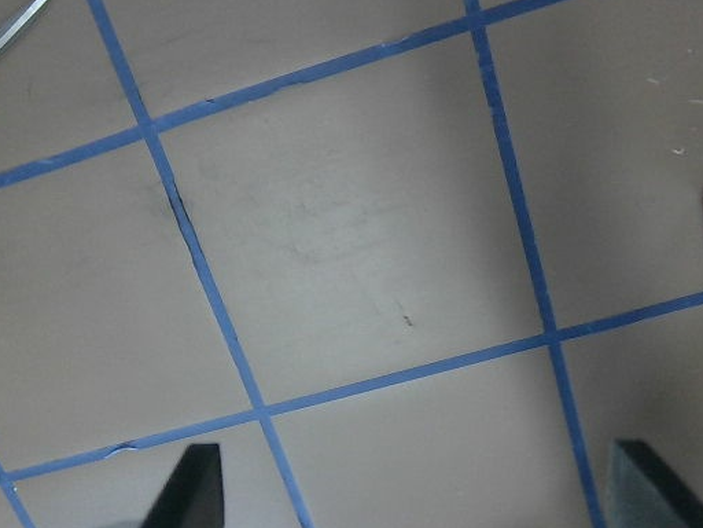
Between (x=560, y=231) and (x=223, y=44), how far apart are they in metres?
0.272

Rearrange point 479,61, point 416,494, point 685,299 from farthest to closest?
point 416,494 > point 685,299 > point 479,61

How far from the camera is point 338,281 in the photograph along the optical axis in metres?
0.478

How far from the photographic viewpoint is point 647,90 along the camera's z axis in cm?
42.9

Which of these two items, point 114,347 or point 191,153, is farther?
point 114,347

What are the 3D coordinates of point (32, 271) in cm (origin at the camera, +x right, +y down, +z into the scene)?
(-24.0, 0.6, 48.2)

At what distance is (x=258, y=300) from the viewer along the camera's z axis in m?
0.484

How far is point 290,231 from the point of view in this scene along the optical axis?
1.540 ft

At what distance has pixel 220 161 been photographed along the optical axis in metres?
0.457

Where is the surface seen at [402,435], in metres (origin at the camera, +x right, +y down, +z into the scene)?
(0.042, 0.139, 0.513)

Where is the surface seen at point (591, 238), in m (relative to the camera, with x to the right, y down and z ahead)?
(0.174, -0.018, 0.459)

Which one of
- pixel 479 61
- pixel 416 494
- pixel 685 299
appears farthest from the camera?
pixel 416 494

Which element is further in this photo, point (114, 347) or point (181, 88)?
point (114, 347)

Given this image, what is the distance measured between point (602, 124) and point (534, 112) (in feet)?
0.155

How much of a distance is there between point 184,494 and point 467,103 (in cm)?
36.9

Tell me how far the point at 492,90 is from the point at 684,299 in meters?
0.210

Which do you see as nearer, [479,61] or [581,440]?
[479,61]

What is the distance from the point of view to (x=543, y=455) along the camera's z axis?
509mm

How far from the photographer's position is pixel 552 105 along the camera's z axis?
436 millimetres

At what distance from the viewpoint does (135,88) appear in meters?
0.444

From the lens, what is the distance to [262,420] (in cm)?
51.1

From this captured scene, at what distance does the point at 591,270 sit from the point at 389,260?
0.149 m

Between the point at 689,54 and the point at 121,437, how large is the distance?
511 millimetres
